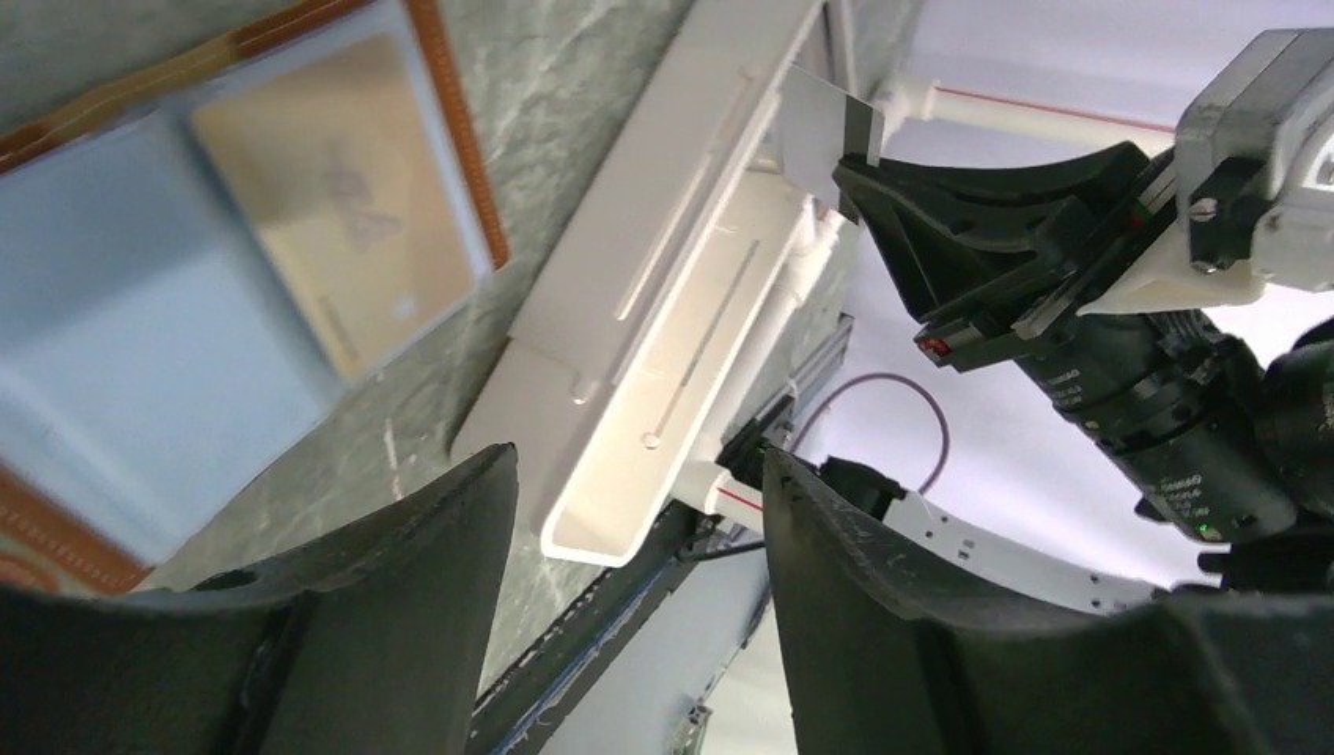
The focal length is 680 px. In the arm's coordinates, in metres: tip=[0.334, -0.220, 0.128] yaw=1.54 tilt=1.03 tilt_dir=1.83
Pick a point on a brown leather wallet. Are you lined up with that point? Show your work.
Brown leather wallet: pixel (468, 154)
Going straight down, the gripper lands at: (333, 322)
Error right in the picture ≈ 0.063 m
Error up in the picture ≈ 0.030 m
Picture right, in the arm's axes = (cos(yaw), sin(yaw)) = (cos(1.54), sin(1.54)) = (0.031, 1.000)
Picture up, in the arm's axes = (-sin(yaw), cos(yaw)) = (-1.000, 0.031)
Move = error right × picture right + error up × picture up = 0.063 × (0.031, 1.000) + 0.030 × (-1.000, 0.031) = (-0.028, 0.064) m
New position = tip + move = (0.334, -0.220) + (-0.028, 0.064) = (0.306, -0.156) m
Length of the move = √((-0.028)² + 0.064²) = 0.070 m
Lined up (within 0.02 m)? 0.070 ≥ 0.02, so no
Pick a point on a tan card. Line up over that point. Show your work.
Tan card: pixel (339, 220)
Going straight down, the gripper lands at: (333, 322)
Error right in the picture ≈ 0.010 m
Error up in the picture ≈ 0.027 m
Picture right, in the arm's axes = (cos(yaw), sin(yaw)) = (cos(1.54), sin(1.54)) = (0.031, 1.000)
Picture up, in the arm's axes = (-sin(yaw), cos(yaw)) = (-1.000, 0.031)
Move = error right × picture right + error up × picture up = 0.010 × (0.031, 1.000) + 0.027 × (-1.000, 0.031) = (-0.027, 0.011) m
New position = tip + move = (0.334, -0.220) + (-0.027, 0.011) = (0.307, -0.209) m
Length of the move = √((-0.027)² + 0.011²) = 0.029 m
Lined up before moving (within 0.02 m)? 0.029 ≥ 0.02, so no
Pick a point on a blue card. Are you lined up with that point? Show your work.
Blue card: pixel (143, 307)
Going straight down, the gripper lands at: (333, 322)
Error right in the picture ≈ -0.041 m
Error up in the picture ≈ 0.025 m
Picture right, in the arm's axes = (cos(yaw), sin(yaw)) = (cos(1.54), sin(1.54)) = (0.031, 1.000)
Picture up, in the arm's axes = (-sin(yaw), cos(yaw)) = (-1.000, 0.031)
Move = error right × picture right + error up × picture up = -0.041 × (0.031, 1.000) + 0.025 × (-1.000, 0.031) = (-0.026, -0.040) m
New position = tip + move = (0.334, -0.220) + (-0.026, -0.040) = (0.308, -0.260) m
Length of the move = √((-0.026)² + (-0.040)²) = 0.048 m
Lined up (within 0.02 m)? 0.048 ≥ 0.02, so no
